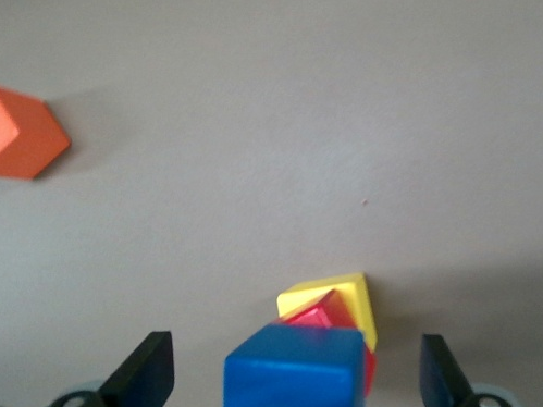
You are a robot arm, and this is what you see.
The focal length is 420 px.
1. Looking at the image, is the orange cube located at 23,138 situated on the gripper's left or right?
left
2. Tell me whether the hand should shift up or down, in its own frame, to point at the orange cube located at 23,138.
up
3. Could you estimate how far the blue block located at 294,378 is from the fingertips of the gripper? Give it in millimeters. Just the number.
18
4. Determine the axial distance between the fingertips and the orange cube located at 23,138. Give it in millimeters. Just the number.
160
